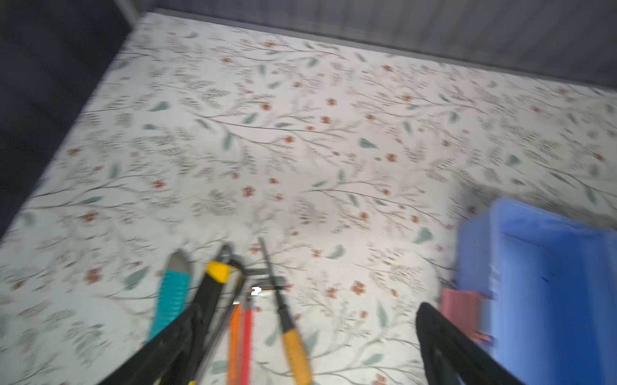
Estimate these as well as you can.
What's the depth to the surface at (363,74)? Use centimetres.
Roughly 42.4 centimetres from the viewpoint.
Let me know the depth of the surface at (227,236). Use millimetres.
The depth is 296 millimetres.
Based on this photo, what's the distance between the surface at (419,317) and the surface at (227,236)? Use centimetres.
roughly 25.8 centimetres
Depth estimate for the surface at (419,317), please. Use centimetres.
I'd estimate 9.2 centimetres.
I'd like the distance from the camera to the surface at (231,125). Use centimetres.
I'd estimate 36.0 centimetres.
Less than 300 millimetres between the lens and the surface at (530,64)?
no
